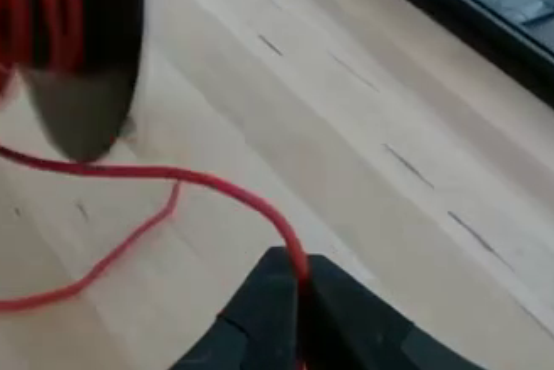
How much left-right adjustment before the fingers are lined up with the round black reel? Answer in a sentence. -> Centering the tool tip on the round black reel calls for a sideways translation of 4.3 cm left.
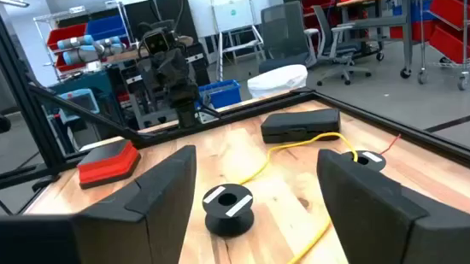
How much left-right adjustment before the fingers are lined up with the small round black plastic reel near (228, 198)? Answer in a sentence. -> Centering the tool tip on the small round black plastic reel near (228, 198) calls for a sideways translation of 1.8 cm left.
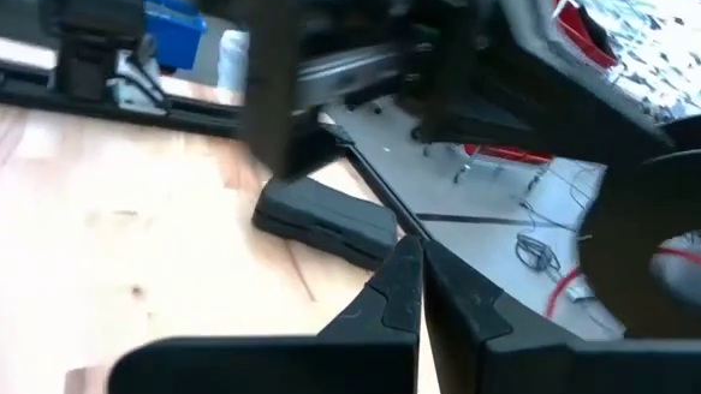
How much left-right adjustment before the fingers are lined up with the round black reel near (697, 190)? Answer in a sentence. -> Centering the tool tip on the round black reel near (697, 190) calls for a sideways translation of 7.6 cm right.
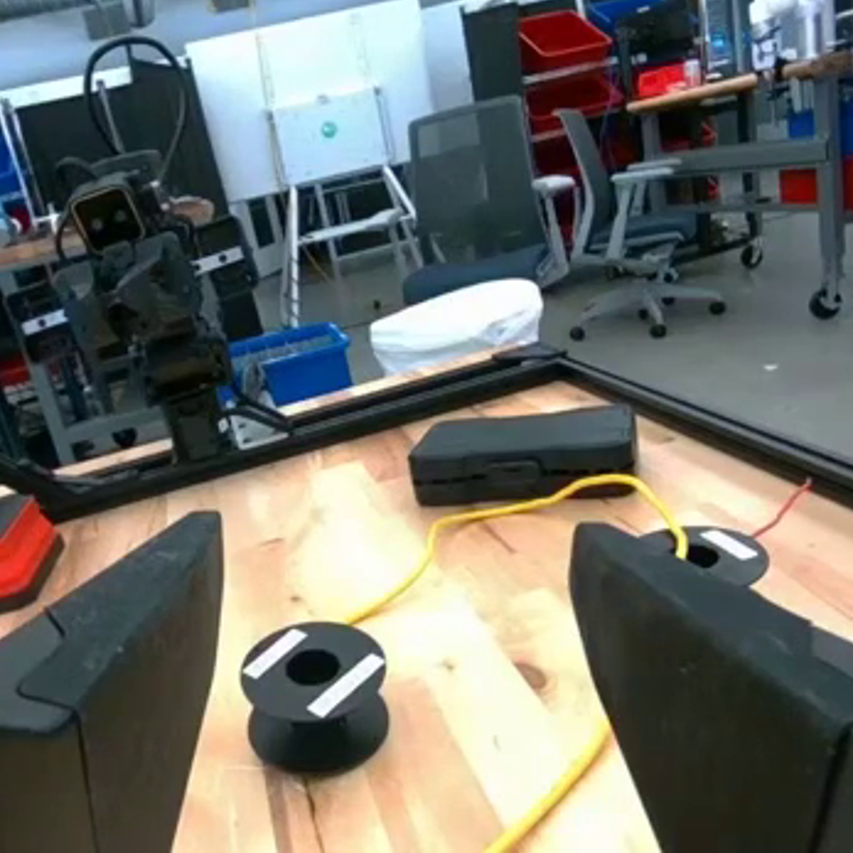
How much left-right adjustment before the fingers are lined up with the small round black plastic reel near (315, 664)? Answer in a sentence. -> Centering the tool tip on the small round black plastic reel near (315, 664) calls for a sideways translation of 1.8 cm left.
